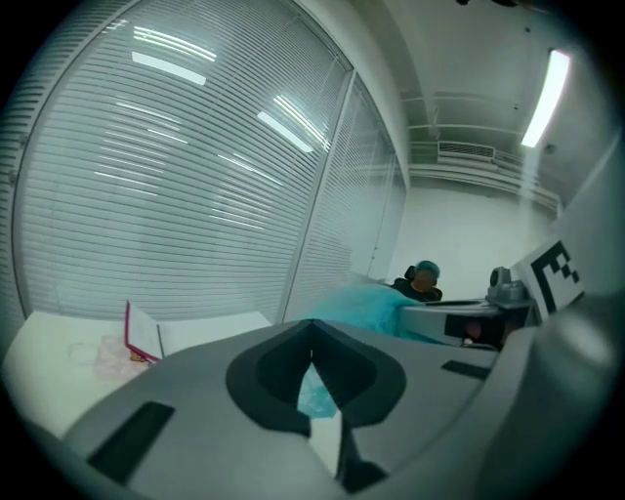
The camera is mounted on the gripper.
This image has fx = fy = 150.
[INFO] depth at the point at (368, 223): 121.8cm.
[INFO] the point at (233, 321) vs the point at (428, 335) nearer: The point at (428, 335).
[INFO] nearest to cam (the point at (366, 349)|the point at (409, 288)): The point at (366, 349).
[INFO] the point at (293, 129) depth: 49.1cm.
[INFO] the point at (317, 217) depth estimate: 72.8cm.
